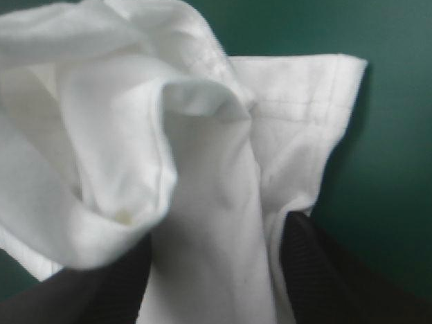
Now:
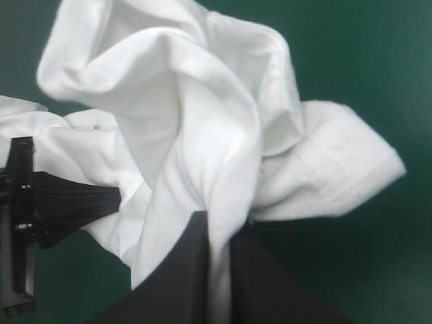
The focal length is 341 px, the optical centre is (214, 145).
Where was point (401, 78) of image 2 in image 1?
out of view
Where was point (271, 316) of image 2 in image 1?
on the gripper
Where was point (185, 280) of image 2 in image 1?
on the gripper
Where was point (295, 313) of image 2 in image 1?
on the gripper
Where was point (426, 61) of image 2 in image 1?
out of view
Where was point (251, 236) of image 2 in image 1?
on the gripper
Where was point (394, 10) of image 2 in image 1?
out of view
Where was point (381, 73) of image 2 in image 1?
out of view
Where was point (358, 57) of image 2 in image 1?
out of view
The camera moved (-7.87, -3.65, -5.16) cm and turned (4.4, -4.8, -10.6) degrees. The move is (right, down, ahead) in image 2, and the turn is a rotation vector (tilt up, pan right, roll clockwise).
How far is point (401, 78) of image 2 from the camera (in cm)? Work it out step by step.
Match in image 1: out of view, so can't triangulate
Depth by eye ≈ 17.2 cm
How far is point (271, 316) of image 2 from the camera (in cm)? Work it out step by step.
Match in image 1: it moves with the camera, so can't triangulate
Depth by eye ≈ 6.3 cm
